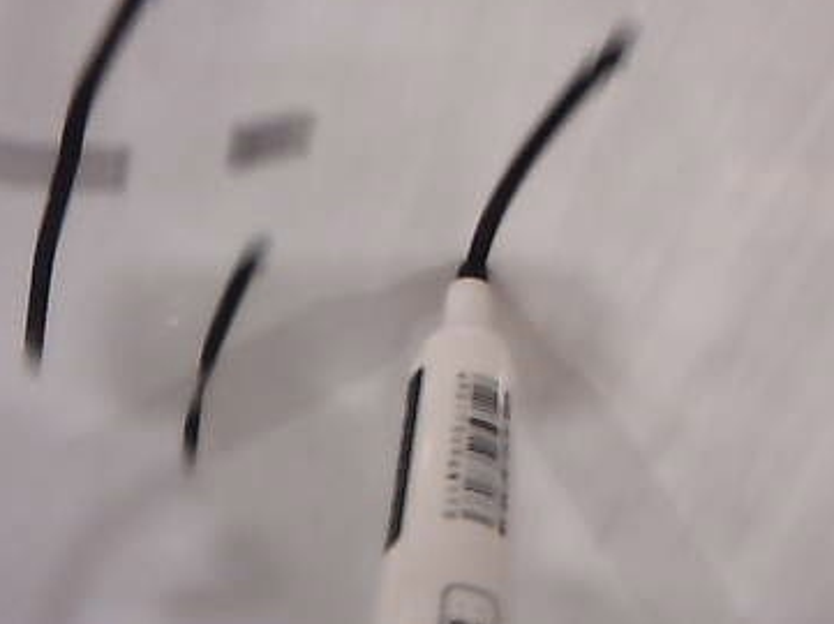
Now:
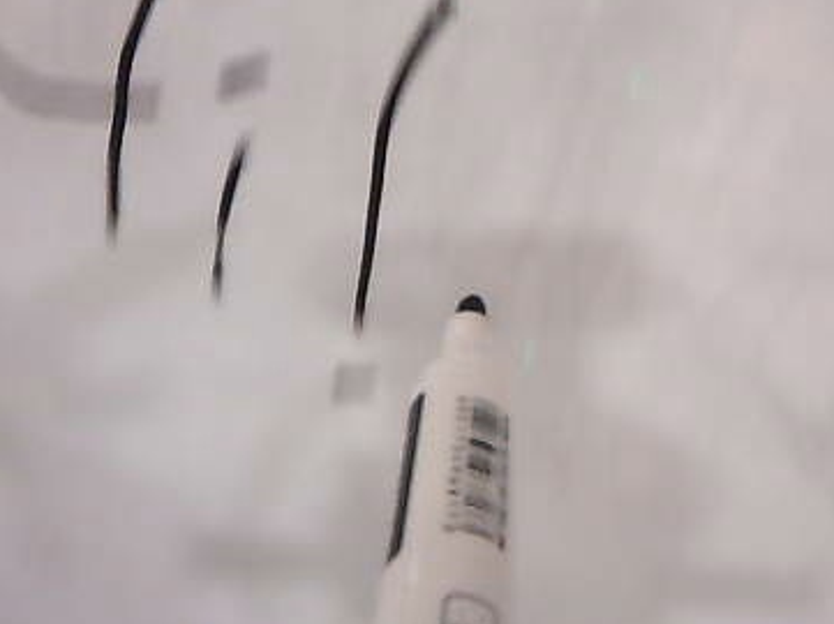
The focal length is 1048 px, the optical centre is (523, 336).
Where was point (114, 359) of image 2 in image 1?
[21, 533]
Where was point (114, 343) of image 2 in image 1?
[24, 510]
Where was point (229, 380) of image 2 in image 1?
[195, 572]
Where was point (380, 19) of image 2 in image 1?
[504, 65]
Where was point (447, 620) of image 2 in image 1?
moved
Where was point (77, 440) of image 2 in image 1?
out of view
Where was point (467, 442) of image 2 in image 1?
moved
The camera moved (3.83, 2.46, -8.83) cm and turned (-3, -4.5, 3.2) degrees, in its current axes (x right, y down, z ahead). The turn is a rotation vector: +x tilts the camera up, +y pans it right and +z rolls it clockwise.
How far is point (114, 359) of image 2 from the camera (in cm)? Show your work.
In image 1: (21, 533)
Lens distortion: small
Without the rotation = (21, 533) rotated by (3, 4.5, -3.2) degrees = (132, 495)
Disparity in y = 495 - 359 = 136 px
Pixels from centre = 495 - 336 = 159 px
Depth = (focal length × move down - pixels from centre × move ahead) / disparity = (1048 × 2.46 - 159 × (-8.83)) / 136 = (2578.08 - (-1403.97)) / 136 = 3982.05 / 136 = 29.3 cm
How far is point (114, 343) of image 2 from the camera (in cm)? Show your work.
In image 1: (24, 510)
Lens distortion: small
Without the rotation = (24, 510) rotated by (3, 4.5, -3.2) degrees = (133, 473)
Disparity in y = 473 - 343 = 130 px
Pixels from centre = 473 - 336 = 137 px
Depth = (focal length × move down - pixels from centre × move ahead) / disparity = (1048 × 2.46 - 137 × (-8.83)) / 130 = (2578.08 - (-1209.71)) / 130 = 3787.79 / 130 = 29.1 cm
